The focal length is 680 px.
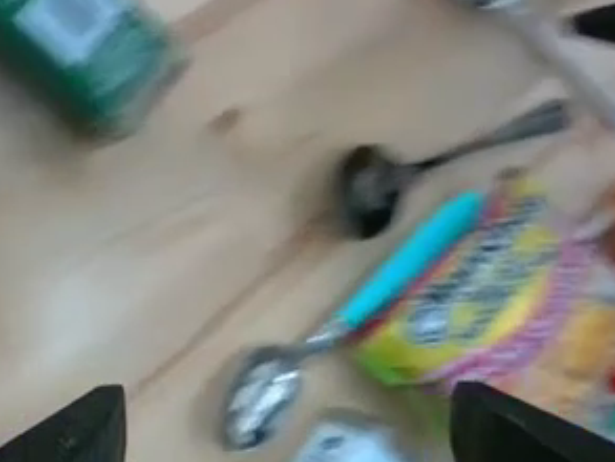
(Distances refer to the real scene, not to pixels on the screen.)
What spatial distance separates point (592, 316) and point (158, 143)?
23.4 centimetres

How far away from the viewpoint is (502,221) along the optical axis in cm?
35.3

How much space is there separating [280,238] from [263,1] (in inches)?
4.31

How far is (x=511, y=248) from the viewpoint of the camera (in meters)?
0.347

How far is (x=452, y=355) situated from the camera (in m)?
0.330

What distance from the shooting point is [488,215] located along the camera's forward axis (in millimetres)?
364

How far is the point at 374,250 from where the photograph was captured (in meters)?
0.353

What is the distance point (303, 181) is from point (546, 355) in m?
0.149

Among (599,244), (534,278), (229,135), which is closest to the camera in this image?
(229,135)

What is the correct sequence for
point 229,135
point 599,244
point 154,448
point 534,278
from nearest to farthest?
point 154,448 < point 229,135 < point 534,278 < point 599,244

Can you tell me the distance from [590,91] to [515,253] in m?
0.156

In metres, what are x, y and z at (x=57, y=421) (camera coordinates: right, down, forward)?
(-0.033, 0.025, 0.086)

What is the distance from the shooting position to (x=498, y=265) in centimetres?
34.4

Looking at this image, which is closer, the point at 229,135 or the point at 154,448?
the point at 154,448

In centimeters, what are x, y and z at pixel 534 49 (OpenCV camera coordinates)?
(13.0, -10.4, 42.2)

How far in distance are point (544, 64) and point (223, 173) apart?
22.3 centimetres

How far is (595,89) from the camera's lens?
0.449 metres

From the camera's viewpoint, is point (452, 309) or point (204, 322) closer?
point (204, 322)

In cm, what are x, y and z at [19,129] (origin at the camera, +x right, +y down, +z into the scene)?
(-11.3, -4.0, 26.0)

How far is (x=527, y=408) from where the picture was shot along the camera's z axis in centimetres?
9.7

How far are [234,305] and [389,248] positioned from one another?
0.093 m

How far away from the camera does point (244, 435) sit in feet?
0.929

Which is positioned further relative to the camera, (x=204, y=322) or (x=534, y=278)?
(x=534, y=278)
